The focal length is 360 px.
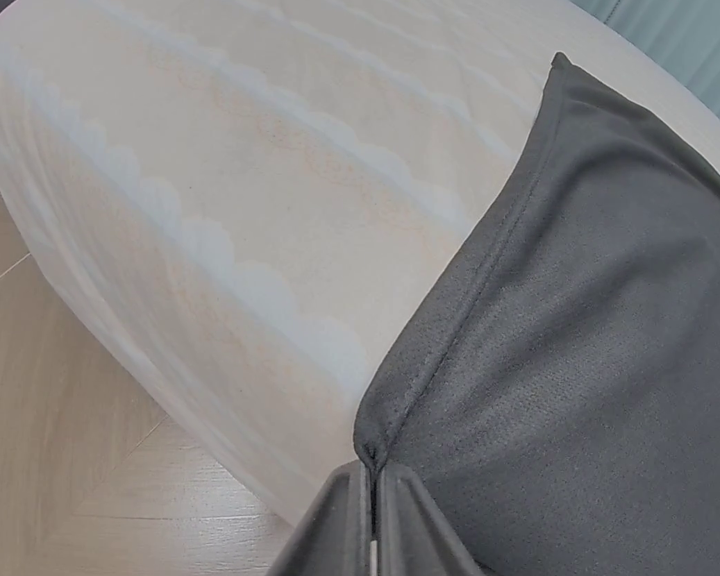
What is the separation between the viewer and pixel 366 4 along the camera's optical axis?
0.268 metres

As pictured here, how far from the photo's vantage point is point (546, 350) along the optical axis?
0.122 m

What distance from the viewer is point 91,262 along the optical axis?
0.172 meters

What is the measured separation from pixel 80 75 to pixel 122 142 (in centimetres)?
7.1

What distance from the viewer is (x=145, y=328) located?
0.162 meters

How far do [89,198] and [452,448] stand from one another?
0.595 ft

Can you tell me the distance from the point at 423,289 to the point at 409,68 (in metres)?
0.166

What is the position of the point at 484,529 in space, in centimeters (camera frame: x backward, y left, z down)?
(-10.0, -4.0, 7.9)

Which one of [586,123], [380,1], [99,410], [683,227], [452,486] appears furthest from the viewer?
[99,410]

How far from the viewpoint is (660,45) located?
94.6cm

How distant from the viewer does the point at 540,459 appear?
103 mm

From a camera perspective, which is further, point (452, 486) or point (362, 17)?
point (362, 17)

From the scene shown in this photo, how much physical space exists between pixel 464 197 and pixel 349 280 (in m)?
0.071

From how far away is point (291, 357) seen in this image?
0.377 feet

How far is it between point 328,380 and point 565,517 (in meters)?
0.095

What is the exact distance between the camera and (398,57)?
0.215m

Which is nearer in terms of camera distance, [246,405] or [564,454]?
[564,454]

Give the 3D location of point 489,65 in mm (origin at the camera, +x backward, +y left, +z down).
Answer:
(-255, -104, -183)

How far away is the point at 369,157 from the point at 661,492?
0.186m

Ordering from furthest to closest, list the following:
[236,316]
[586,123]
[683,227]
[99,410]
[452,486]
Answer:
[99,410] → [586,123] → [683,227] → [236,316] → [452,486]

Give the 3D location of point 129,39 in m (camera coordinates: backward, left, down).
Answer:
(-0.167, 0.139, -0.148)

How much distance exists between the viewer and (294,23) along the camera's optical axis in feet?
0.689

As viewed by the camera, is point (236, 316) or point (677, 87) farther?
point (677, 87)
